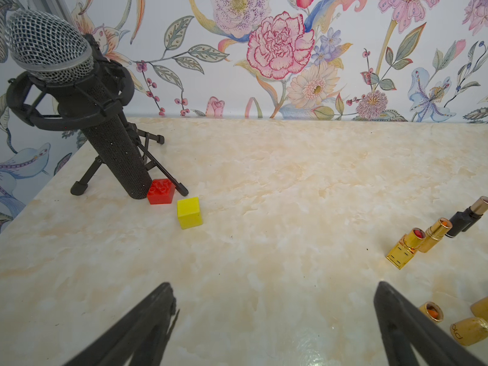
fingertip-to-tripod near column 81, row 184 distance ... 38.1 centimetres.
fingertip-to-yellow block near column 189, row 206 distance ... 23.5 centimetres.
fingertip-to-gold bullet-shaped lipstick cap near column 469, row 331 distance ... 24.9 centimetres.
